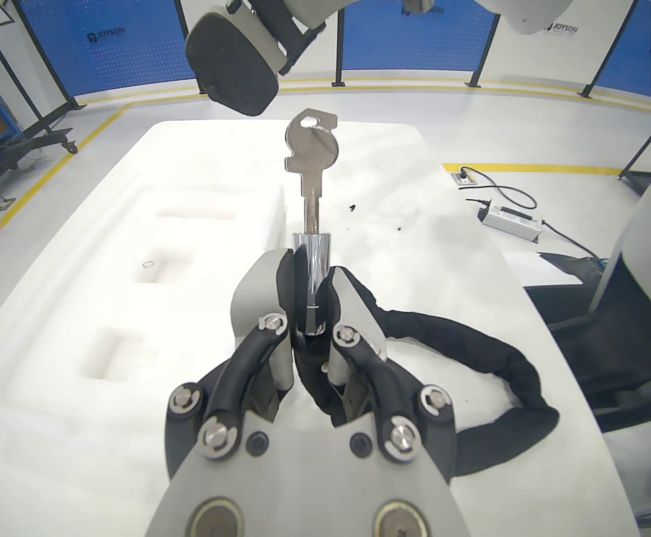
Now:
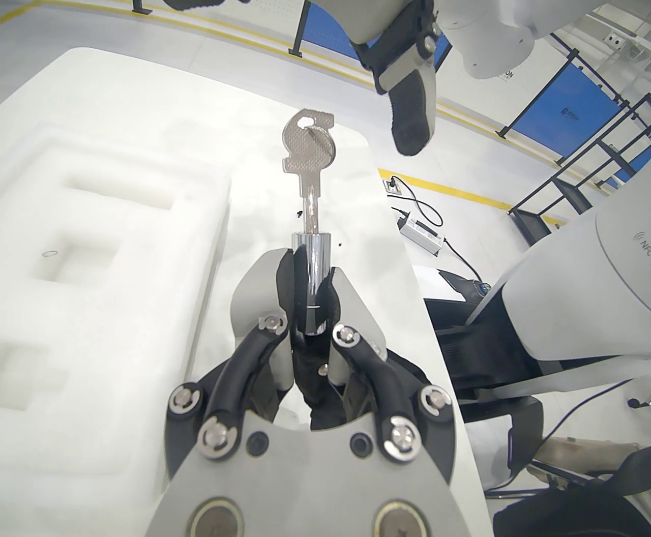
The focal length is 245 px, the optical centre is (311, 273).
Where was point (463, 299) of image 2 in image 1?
[579, 281]
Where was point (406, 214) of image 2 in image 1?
[486, 203]
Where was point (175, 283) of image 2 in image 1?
[240, 275]
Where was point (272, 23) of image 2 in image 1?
[314, 66]
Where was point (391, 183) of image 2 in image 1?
[462, 174]
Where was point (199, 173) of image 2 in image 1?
[255, 188]
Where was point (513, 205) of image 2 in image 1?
[622, 167]
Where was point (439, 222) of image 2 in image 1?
[532, 204]
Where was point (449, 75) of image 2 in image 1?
[506, 48]
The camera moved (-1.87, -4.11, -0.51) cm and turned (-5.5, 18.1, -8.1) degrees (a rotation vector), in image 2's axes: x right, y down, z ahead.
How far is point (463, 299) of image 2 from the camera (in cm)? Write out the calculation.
Match in image 1: (579, 281)
Lens distortion: too large to triangulate
Depth by eye: about 72.3 cm
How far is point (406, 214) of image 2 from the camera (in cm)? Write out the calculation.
Match in image 1: (486, 203)
Lens distortion: too large to triangulate
Depth by eye: about 146.1 cm
